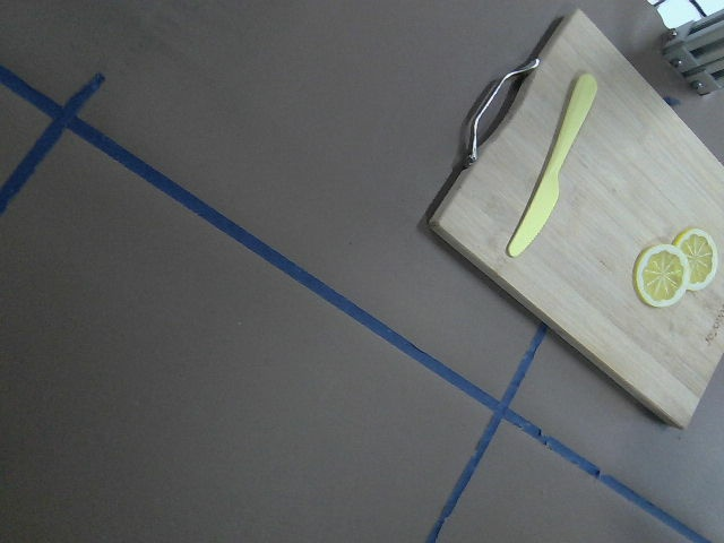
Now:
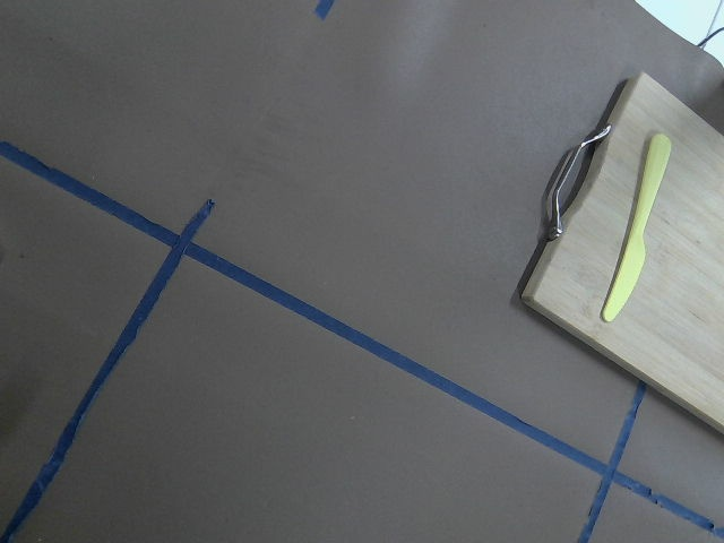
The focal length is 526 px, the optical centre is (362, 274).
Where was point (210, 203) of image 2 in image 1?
[100, 77]
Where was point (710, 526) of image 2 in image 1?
[596, 472]
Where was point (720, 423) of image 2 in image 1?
[615, 371]
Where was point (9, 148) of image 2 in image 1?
out of view
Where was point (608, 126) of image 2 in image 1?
[536, 59]
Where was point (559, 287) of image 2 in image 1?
[467, 216]
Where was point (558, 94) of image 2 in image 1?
[490, 21]
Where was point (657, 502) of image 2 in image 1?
[546, 444]
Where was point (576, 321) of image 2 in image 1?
[481, 252]
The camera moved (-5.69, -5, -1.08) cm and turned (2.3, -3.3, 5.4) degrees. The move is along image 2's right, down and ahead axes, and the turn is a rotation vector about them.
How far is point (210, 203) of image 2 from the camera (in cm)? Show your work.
Same point in image 1: (100, 77)
Lens distortion: small
Corrected for the turn = (100, 77) rotated by (-2.3, 3.3, -5.4) degrees = (124, 129)
Shift in x = 124 - 210 = -86 px
Pixels from centre = 124 - 362 = -238 px
Depth = (focal length * move right - pixels from centre * move ahead) / shift = (526 * (-5.69) - (-238) * (-1.08)) / (-86) = (-2992.94 - 257.04) / (-86) = -3249.98 / (-86) = 37.8 cm
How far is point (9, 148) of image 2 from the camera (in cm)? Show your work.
Same point in image 1: out of view, so can't triangulate
Estimated depth ~ 34.4 cm
